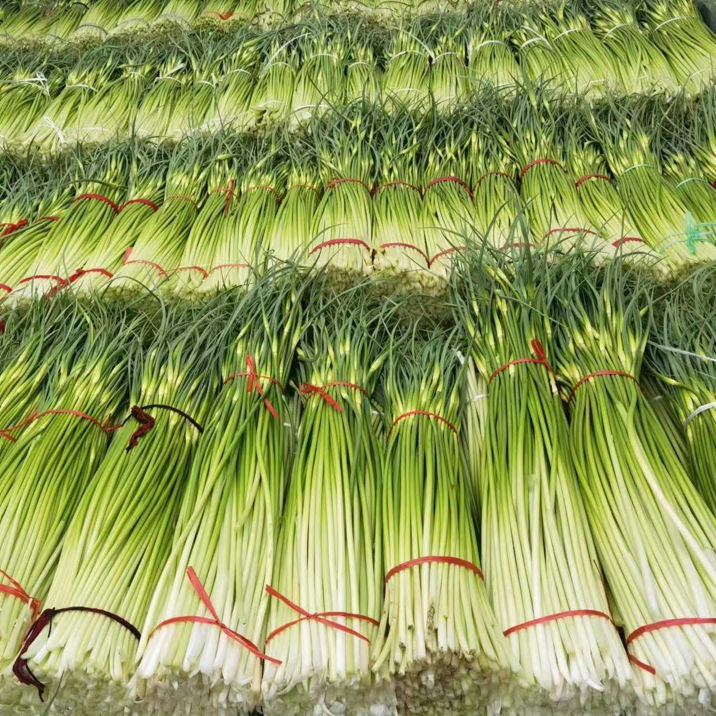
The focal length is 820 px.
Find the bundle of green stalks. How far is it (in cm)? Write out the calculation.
Location: (434, 543)
Endpoints: (411, 334), (448, 712)
Size in the image = sqrt((448 - 411)^2 + (712 - 334)^2) = 380 px
Real size ≈ 47.8 cm
Depth = focal length * real size / size in the image = 820 * 47.8 / 380 = 103.1 cm
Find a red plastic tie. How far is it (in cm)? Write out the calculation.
Location: (213, 620)
Endpoints: (186, 574), (279, 664)
Size in the image = sqrt((279 - 186)^2 + (664 - 574)^2) = 129 px
Real size ≈ 15.7 cm
Depth = focal length * real size / size in the image = 820 * 15.7 / 129 = 99.8 cm
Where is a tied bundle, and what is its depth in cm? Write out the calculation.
Location: (399, 210)
Endpoints: (396, 113), (401, 291)
Size in the image = sqrt((401 - 396)^2 + (291 - 113)^2) = 178 px
Real size ≈ 32.6 cm
Depth = focal length * real size / size in the image = 820 * 32.6 / 178 = 150.2 cm
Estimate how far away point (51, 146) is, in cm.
189.4
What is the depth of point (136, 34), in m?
2.203
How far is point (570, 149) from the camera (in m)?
1.619
